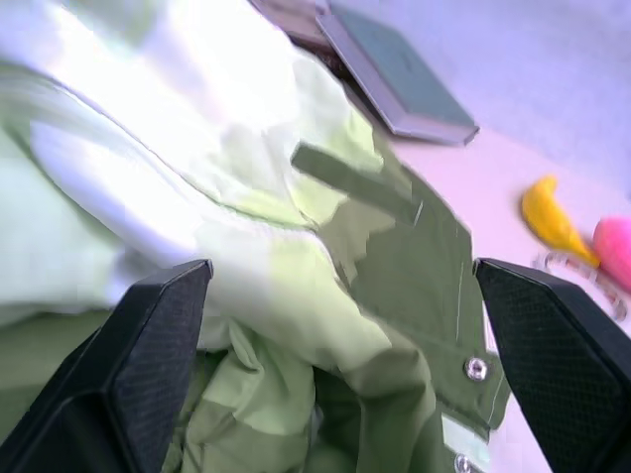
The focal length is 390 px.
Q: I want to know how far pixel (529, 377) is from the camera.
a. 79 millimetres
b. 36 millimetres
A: a
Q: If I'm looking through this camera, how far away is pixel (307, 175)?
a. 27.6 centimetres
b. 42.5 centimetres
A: a
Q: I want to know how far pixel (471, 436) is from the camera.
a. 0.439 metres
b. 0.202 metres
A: b
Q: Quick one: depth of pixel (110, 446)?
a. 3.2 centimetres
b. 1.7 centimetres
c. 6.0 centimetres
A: c
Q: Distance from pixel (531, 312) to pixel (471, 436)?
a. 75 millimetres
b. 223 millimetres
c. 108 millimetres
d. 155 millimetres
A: d
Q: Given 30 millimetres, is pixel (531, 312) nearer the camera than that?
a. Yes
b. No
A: b
